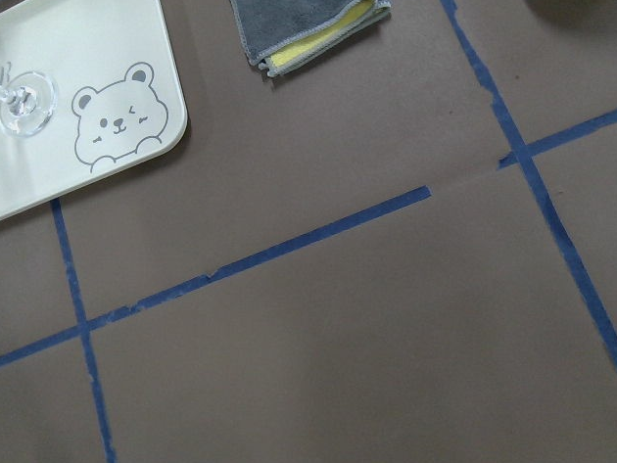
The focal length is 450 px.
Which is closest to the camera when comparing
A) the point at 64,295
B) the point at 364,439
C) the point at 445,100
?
the point at 364,439

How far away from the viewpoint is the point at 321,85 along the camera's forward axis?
387mm

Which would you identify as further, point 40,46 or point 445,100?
point 40,46

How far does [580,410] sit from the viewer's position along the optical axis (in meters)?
0.303

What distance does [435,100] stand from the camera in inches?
14.18

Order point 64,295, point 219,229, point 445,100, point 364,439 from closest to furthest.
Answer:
point 364,439 → point 445,100 → point 219,229 → point 64,295

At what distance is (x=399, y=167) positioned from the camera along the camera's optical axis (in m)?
0.359

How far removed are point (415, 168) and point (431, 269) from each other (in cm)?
8.0

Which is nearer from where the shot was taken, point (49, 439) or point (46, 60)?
point (49, 439)

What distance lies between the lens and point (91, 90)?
0.446 meters

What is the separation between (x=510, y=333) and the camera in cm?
32.1

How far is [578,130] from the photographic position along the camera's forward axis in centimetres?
33.0

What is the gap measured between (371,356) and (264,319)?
90mm

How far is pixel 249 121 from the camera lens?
399 mm

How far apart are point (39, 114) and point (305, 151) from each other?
0.282m

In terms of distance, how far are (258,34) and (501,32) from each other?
201 mm

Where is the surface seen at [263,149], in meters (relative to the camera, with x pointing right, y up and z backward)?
(-0.038, 0.071, -0.391)

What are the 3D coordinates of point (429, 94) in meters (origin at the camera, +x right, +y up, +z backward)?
(0.097, 0.110, -0.362)

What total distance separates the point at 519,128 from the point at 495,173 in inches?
1.53

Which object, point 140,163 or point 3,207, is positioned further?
point 3,207

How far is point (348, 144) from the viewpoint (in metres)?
0.373

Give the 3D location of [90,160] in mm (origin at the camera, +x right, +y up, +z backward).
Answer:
(-208, 68, -432)

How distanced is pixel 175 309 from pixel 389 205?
0.657 ft
